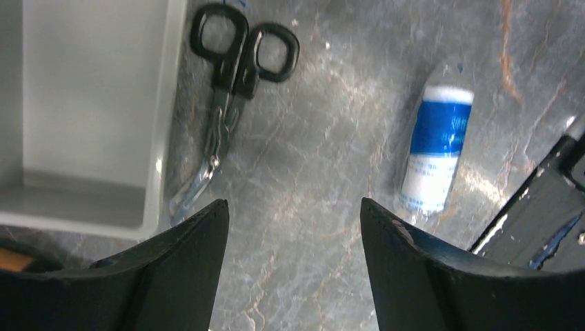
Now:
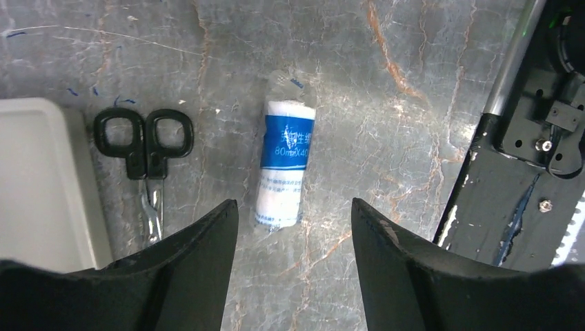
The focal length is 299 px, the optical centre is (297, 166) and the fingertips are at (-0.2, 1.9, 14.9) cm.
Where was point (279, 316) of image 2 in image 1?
[309, 279]
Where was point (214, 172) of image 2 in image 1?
[301, 110]
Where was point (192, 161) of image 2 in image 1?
[283, 91]
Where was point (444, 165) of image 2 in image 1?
[512, 173]
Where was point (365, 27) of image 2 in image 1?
[497, 9]
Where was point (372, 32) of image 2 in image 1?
[501, 16]
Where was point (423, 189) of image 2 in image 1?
[484, 191]
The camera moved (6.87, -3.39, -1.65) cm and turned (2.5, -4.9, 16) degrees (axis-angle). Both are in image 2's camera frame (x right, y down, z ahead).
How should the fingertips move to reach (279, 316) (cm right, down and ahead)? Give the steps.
In image 1: (309, 279)
Lens distortion: small
Without the rotation = (309, 279) rotated by (-2.5, 4.9, -16) degrees = (368, 284)
Disparity in x = 368 − 279 = 89 px
Pixels from centre = 368 − 297 = 71 px
Depth = (focal length × move right − pixels from centre × move ahead) ÷ disparity = (299 × 6.87 − 71 × (-1.65)) ÷ 89 = (2054.13 − (-117.15)) ÷ 89 = 2171.28 ÷ 89 = 24.4 cm
Right of the camera ≈ -1.4 cm
Down from the camera ≈ 12.4 cm
From the fingertips = (right, down, depth) − fingertips = (-1.4, 12.4, 24.4) − (-0.2, 1.9, 14.9) = (-1.2, 10.5, 9.5) cm
Would closing now pinch that exact spot? no
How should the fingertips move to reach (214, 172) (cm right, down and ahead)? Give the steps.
In image 1: (301, 110)
Lens distortion: small
Without the rotation = (301, 110) rotated by (-2.5, 4.9, -16) degrees = (312, 121)
Disparity in x = 312 − 214 = 98 px
Pixels from centre = 312 − 297 = 15 px
Depth = (focal length × move right − pixels from centre × move ahead) ÷ disparity = (299 × 6.87 − 15 × (-1.65)) ÷ 98 = (2054.13 − (-24.75)) ÷ 98 = 2078.88 ÷ 98 = 21.2 cm
Right of the camera = (x − centre x) × depth ÷ focal length = (214 − 297) × 21.2 ÷ 299 = -5.9 cm
Down from the camera = (y − centre y) × depth ÷ focal length = (172 − 166) × 21.2 ÷ 299 = 0.4 cm
From the fingertips = (right, down, depth) − fingertips = (-5.9, 0.4, 21.2) − (-0.2, 1.9, 14.9) = (-5.7, -1.5, 6.3) cm
Would closing now pinch that exact spot? no
